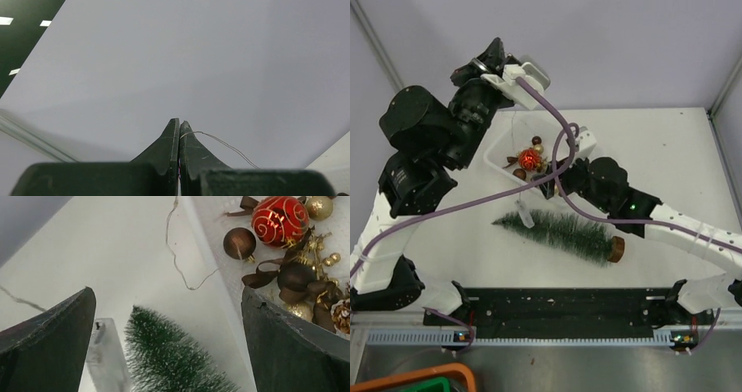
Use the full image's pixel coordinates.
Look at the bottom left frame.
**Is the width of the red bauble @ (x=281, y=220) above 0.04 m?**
Yes.

